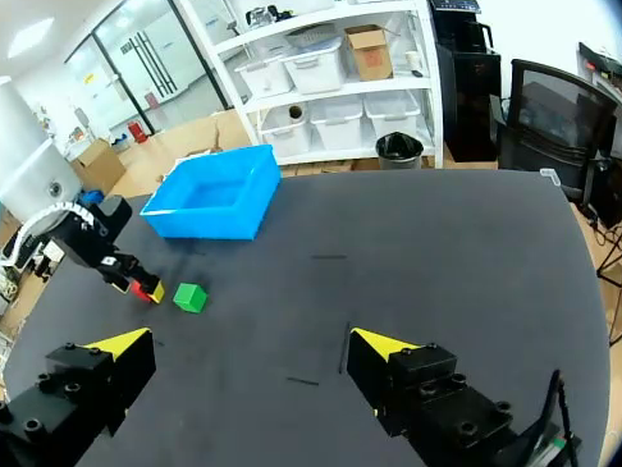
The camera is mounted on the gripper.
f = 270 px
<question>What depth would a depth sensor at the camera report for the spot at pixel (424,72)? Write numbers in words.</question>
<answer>One thousand one hundred fifty-one millimetres.</answer>
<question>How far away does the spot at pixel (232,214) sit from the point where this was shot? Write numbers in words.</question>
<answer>Three hundred sixty-six millimetres.</answer>
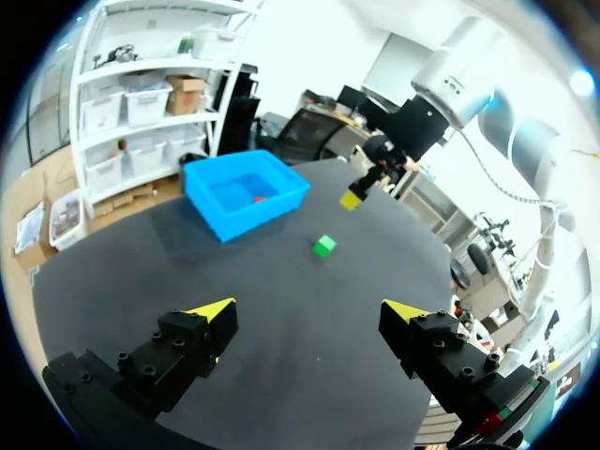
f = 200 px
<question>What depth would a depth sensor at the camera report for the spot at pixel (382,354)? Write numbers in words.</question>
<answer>Two hundred eighty-eight millimetres.</answer>
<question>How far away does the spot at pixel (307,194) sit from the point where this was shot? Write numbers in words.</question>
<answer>Five hundred forty-eight millimetres.</answer>
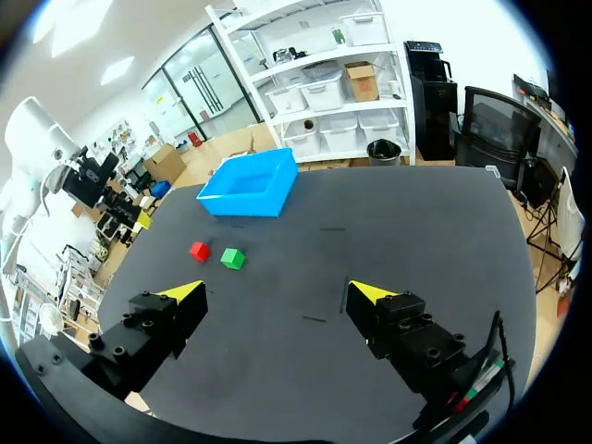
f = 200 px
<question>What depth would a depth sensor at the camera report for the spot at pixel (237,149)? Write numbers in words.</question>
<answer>Two thousand six hundred sixty-three millimetres.</answer>
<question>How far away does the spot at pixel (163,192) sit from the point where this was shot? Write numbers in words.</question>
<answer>Two thousand eight hundred seven millimetres.</answer>
